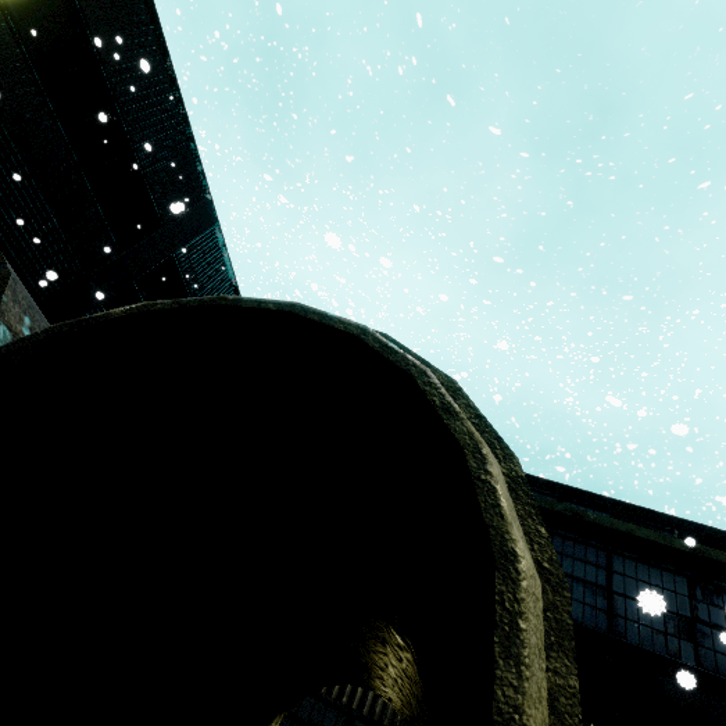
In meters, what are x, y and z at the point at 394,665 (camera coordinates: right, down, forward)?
(0.28, 2.51, 3.84)

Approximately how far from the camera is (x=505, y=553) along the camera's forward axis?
3.01 ft

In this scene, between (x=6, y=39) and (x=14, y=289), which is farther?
(x=6, y=39)

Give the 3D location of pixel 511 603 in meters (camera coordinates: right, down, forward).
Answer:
(0.28, 0.45, 0.85)

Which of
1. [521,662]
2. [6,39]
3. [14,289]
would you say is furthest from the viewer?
[6,39]

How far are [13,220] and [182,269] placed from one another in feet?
18.8

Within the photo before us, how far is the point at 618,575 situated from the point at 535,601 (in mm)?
8621

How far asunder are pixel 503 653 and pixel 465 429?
487 millimetres

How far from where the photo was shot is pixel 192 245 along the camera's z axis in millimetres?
16531

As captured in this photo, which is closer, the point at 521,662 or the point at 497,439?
the point at 521,662

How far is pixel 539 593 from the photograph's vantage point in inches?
37.2

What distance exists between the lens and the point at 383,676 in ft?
14.7

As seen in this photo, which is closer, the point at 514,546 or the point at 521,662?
the point at 521,662

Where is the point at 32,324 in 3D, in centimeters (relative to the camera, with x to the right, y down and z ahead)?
(-158, -20, 218)

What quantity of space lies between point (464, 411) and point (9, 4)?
14260 millimetres

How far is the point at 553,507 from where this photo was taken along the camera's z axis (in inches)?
333

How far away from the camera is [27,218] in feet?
37.0

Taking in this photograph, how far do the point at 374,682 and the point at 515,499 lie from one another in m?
4.89

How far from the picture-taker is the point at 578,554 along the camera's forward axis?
8068 mm

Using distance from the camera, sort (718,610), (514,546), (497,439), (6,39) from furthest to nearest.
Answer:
(6,39) → (718,610) → (497,439) → (514,546)

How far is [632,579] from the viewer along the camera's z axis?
7.70 metres

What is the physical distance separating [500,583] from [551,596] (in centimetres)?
17

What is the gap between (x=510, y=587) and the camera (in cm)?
87
